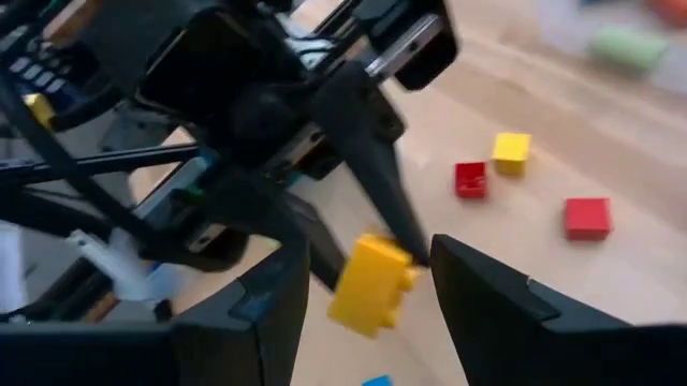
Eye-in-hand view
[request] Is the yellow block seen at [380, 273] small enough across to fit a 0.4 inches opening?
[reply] No
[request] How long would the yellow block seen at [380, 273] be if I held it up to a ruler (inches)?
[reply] 1.3 inches
